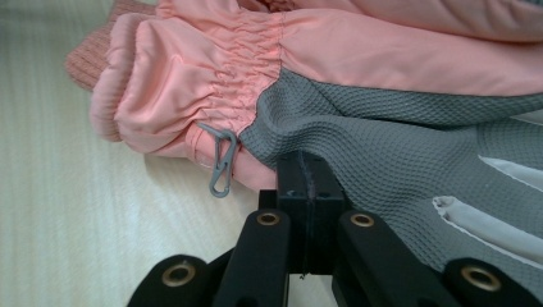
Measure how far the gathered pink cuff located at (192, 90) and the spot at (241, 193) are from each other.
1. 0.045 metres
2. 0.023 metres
1. 0.045 metres
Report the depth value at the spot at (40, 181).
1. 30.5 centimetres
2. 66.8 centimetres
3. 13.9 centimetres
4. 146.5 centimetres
3. 13.9 centimetres
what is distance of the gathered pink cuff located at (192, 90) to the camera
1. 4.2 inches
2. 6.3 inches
1. 4.2 inches
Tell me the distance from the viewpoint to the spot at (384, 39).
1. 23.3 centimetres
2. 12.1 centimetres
2. 12.1 centimetres
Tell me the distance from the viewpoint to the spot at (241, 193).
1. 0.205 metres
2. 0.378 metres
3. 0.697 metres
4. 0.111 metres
4. 0.111 metres
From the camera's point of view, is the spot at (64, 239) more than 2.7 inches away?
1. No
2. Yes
2. Yes
